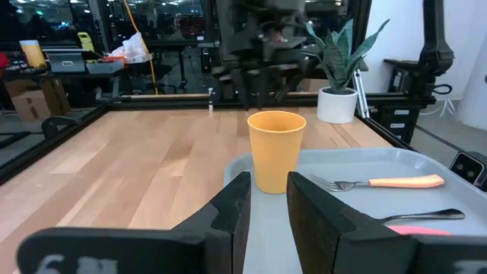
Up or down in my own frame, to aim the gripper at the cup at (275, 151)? The gripper should go down.
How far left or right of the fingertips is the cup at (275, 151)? Probably 31 millimeters right.
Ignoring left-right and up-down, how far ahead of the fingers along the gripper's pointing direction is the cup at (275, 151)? Roughly 221 millimeters ahead of the tips.
